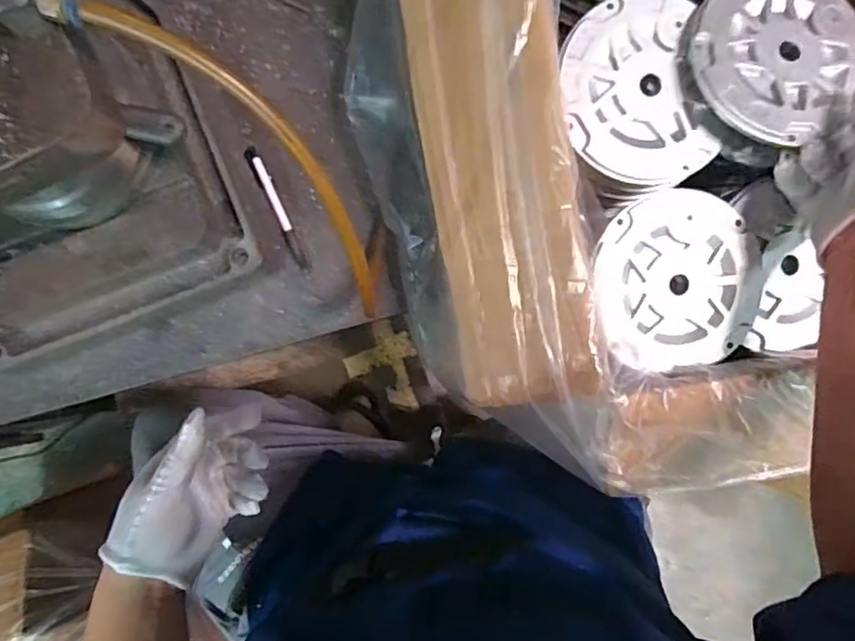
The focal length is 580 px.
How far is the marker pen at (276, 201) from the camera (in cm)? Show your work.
Edges: (249, 147), (307, 271)
True size parallel to the image plane ≈ 14.5 cm
Size in the image = √((307 - 249)² + (271 - 147)²) = 137 px
Distance = focal length × true size / size in the image = 580 × 14.5 / 137 = 61.4 cm
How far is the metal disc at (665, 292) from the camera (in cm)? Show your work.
Edges: (675, 187), (675, 373)
True size parallel to the image plane ≈ 14.3 cm
Size in the image = 373 - 187 = 186 px
Distance = focal length × true size / size in the image = 580 × 14.3 / 186 = 44.6 cm
